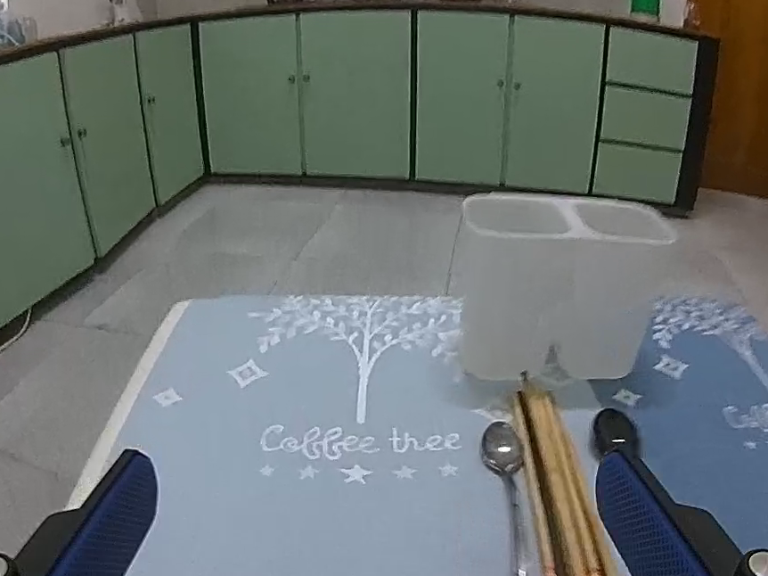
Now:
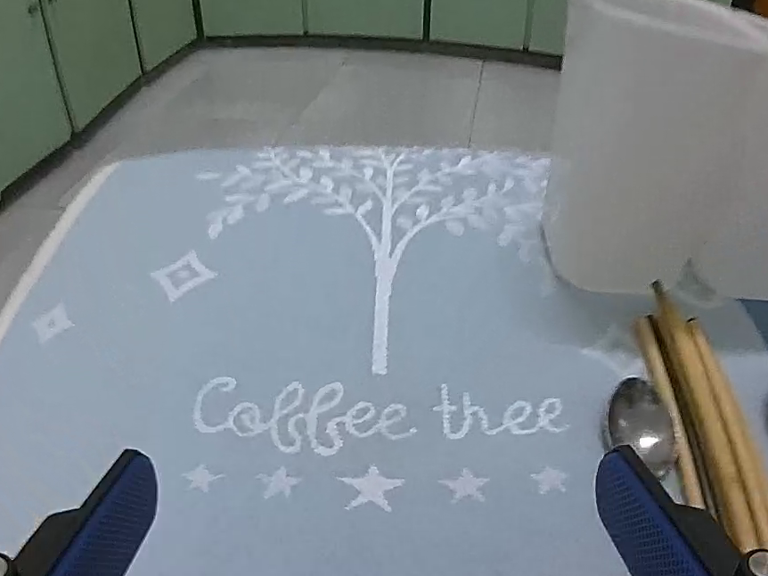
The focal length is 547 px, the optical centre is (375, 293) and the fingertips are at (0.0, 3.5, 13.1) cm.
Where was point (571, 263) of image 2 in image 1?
[471, 364]
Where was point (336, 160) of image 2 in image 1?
[335, 305]
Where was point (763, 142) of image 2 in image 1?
[582, 287]
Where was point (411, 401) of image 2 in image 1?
[376, 435]
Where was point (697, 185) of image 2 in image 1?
[540, 316]
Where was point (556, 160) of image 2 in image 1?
[465, 305]
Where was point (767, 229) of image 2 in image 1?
[595, 335]
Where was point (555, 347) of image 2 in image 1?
[458, 408]
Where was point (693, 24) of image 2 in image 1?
[536, 226]
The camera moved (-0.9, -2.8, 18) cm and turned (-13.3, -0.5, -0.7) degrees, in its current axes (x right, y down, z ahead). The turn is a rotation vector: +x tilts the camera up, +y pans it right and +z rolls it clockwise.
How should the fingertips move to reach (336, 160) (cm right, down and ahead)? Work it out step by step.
Same point in image 1: (335, 305)
Lens distortion: too large to triangulate
Estimated depth ~ 30.4 cm
Right of the camera ~ -2.2 cm
Down from the camera ~ -7.6 cm
Offset = (right, down, depth) - fingertips = (-2.2, -7.6, 30.4) - (0.0, 3.5, 13.1) = (-2.2, -11.1, 17.3) cm
Is that point where the fingertips would close? no
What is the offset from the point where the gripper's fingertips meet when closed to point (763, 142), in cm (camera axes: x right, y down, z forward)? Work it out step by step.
Same point in image 1: (582, 287)
Lens distortion: too large to triangulate
Estimated depth ~ 17.0 cm
Right of the camera ~ 15.4 cm
Down from the camera ~ -6.0 cm
Offset = (right, down, depth) - fingertips = (15.4, -6.0, 17.0) - (0.0, 3.5, 13.1) = (15.4, -9.5, 3.9) cm
Is that point where the fingertips would close? no
